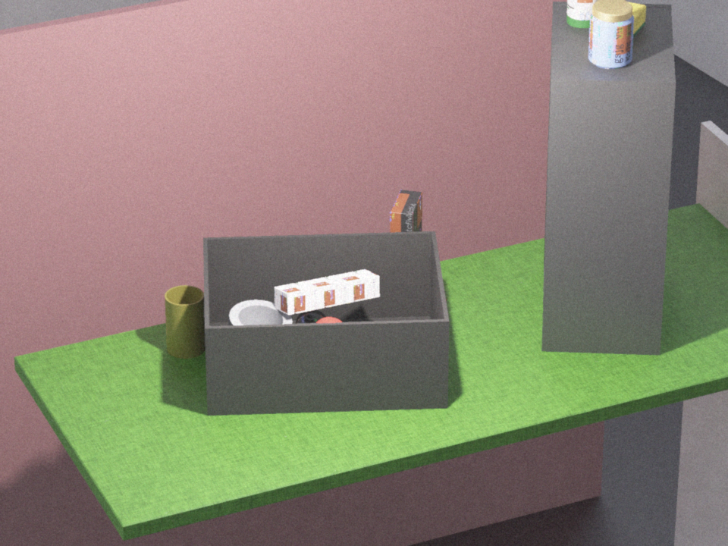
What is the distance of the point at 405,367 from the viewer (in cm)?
491.8

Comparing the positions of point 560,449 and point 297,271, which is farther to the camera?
point 560,449

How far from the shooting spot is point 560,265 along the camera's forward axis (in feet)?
16.503

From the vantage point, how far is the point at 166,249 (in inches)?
219.10

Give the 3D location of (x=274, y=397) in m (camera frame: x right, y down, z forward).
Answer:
(-0.148, 0.207, 4.934)

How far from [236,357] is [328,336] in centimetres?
15.5

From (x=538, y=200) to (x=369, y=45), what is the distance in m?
0.550

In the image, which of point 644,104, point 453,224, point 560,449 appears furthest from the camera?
point 560,449

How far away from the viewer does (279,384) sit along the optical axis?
16.146 ft

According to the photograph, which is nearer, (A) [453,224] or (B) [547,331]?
(B) [547,331]

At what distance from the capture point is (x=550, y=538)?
6178 millimetres

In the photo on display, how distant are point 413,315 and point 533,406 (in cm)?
34.6

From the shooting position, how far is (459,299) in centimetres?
527.0

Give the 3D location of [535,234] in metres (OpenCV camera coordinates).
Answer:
(0.341, -0.076, 5.909)

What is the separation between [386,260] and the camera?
5152mm

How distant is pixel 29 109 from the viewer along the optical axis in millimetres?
5304

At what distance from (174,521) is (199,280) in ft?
3.259

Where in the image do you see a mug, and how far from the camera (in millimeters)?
(185,321), 5062 millimeters
